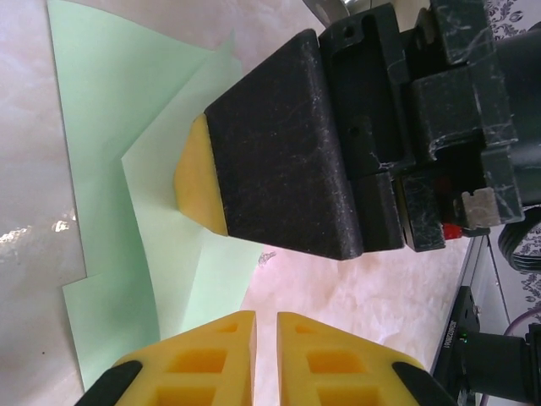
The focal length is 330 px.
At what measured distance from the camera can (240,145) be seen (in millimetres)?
103

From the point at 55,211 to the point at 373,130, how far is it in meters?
0.10

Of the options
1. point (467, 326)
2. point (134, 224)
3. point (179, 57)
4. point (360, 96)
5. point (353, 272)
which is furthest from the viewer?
point (467, 326)

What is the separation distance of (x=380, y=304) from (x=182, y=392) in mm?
240

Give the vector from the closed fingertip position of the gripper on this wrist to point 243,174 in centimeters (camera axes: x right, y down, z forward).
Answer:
(-0.8, -4.4, 1.1)

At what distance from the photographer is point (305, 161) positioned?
85 mm

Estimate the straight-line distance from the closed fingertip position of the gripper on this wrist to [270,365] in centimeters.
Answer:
9.1

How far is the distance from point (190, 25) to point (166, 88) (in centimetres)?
3.9

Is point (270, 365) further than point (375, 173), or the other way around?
point (270, 365)

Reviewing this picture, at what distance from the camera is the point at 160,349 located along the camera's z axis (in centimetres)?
6.8

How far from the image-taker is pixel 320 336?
75 millimetres

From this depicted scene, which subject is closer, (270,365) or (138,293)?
(138,293)

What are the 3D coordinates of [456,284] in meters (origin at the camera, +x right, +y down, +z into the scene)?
(0.251, 0.103, 0.431)

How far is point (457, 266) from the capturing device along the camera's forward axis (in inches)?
17.38

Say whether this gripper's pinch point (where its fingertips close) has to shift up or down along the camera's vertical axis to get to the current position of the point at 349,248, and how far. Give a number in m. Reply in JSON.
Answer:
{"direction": "up", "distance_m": 0.024}

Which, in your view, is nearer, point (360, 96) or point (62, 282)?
point (360, 96)

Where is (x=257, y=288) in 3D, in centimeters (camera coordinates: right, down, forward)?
(-0.4, 4.2, 17.1)

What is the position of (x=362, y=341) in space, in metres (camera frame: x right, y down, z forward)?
(0.021, 0.030, 0.073)

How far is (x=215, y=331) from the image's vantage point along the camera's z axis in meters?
0.08

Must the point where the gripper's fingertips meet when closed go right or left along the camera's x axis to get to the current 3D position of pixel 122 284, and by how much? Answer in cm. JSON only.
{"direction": "left", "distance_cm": 5.3}

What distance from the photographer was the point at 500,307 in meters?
0.61

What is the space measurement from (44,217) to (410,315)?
0.30 m

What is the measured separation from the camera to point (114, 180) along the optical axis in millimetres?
124

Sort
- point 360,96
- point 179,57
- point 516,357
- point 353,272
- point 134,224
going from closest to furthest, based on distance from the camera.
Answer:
point 360,96
point 134,224
point 179,57
point 353,272
point 516,357

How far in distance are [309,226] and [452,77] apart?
0.05 m

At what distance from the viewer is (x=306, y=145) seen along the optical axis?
0.08 m
